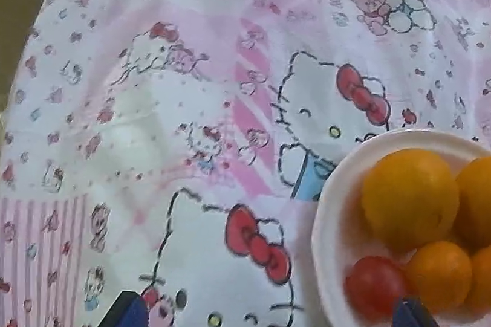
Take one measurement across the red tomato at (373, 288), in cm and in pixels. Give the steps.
Physical size ≈ 3.4 cm
Edges: (356, 312), (393, 261)
Apparent size = √((393 - 356)² + (312 - 261)²) = 63 px
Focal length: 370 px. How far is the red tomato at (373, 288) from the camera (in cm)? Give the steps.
Depth = focal length · physical size / apparent size = 370 · 3.4 / 63 = 20.0 cm
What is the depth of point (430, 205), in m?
0.194
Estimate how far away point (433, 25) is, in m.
0.309
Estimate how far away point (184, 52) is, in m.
0.252
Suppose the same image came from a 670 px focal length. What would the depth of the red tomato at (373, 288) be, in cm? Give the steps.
Depth = focal length · physical size / apparent size = 670 · 3.4 / 63 = 36.2 cm
